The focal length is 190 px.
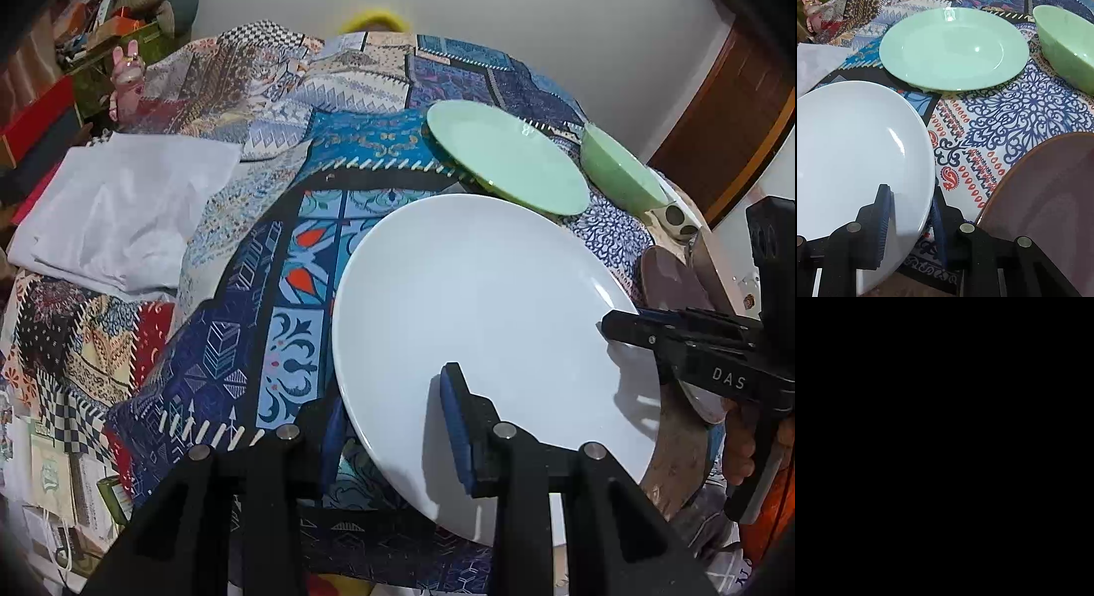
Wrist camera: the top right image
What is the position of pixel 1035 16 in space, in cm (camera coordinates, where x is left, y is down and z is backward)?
(-10.6, -13.7, -15.4)

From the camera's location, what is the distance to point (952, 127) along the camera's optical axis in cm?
16.2

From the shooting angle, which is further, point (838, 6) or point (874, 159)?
point (838, 6)

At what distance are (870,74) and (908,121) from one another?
111 mm

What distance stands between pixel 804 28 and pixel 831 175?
1.663m

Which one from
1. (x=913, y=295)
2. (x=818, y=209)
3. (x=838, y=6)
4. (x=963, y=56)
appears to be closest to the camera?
(x=913, y=295)

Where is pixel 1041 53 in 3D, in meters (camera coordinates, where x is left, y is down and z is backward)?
(-0.122, -0.111, -0.191)

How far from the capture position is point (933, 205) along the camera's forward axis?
10.9 cm

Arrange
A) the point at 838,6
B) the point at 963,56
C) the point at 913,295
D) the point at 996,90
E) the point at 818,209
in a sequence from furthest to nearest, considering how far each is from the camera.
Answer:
the point at 838,6
the point at 963,56
the point at 996,90
the point at 818,209
the point at 913,295

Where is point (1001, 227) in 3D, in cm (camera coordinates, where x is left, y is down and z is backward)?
(-3.6, 4.7, -10.6)

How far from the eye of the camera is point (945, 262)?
0.068 m

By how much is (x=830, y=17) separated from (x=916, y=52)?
756mm

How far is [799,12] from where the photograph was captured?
855 mm

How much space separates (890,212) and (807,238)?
7.9 centimetres

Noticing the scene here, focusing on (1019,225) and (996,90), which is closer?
(1019,225)

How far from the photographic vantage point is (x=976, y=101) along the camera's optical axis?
0.574 feet

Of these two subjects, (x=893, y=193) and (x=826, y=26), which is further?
(x=826, y=26)

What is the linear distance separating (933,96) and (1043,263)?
0.536 ft

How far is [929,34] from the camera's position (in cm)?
23.3

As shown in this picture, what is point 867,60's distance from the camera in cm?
22.2

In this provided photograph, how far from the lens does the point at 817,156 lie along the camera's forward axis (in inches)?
5.79

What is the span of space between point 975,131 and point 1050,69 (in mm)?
121

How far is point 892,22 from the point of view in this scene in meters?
0.403
